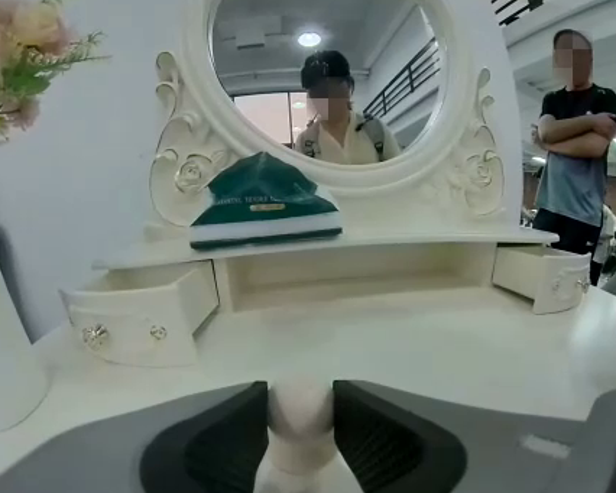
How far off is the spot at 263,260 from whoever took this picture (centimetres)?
35 centimetres

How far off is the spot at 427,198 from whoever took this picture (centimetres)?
37 centimetres

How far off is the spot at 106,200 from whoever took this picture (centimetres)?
30 centimetres

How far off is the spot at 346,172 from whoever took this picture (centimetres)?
34 centimetres

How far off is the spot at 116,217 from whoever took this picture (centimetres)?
31 centimetres

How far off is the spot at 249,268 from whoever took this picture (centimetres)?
35 centimetres

